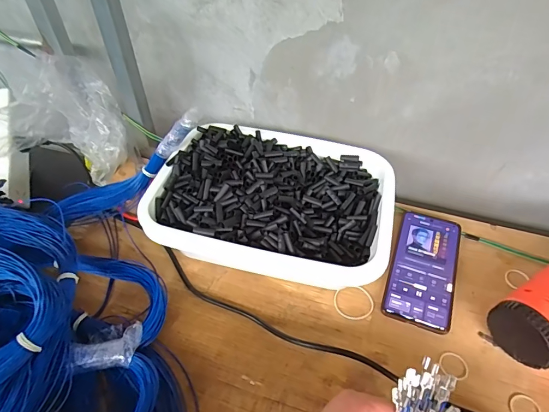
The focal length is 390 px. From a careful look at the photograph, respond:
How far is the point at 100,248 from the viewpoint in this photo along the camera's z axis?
0.53 m

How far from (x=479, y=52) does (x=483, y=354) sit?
347 mm

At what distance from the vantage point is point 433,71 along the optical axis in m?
0.49

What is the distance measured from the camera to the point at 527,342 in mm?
391

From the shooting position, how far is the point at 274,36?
0.52m

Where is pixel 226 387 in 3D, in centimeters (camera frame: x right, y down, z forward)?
(-5.1, 19.0, 40.8)

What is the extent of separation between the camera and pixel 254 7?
1.662ft

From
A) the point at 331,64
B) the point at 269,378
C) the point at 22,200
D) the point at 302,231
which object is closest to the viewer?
the point at 269,378

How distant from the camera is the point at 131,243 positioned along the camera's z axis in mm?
525

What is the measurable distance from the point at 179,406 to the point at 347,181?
32.6 centimetres

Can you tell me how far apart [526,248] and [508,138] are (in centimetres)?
15.0

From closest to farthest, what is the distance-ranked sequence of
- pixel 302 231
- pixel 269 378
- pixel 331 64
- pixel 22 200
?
pixel 269 378 → pixel 302 231 → pixel 331 64 → pixel 22 200

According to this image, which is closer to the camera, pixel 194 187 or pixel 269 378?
pixel 269 378

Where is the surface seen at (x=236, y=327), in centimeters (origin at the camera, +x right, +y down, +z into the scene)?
(-4.4, 14.1, 45.0)

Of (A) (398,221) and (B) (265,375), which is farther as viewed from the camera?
(A) (398,221)

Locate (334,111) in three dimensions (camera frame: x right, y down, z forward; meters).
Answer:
(0.090, -0.141, 0.575)

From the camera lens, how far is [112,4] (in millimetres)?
471

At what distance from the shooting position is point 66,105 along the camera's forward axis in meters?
0.54

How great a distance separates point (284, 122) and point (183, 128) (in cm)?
18.8

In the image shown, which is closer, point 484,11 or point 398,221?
point 484,11

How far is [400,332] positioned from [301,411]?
141mm

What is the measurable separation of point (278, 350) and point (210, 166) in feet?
0.75

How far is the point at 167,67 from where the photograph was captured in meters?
0.61
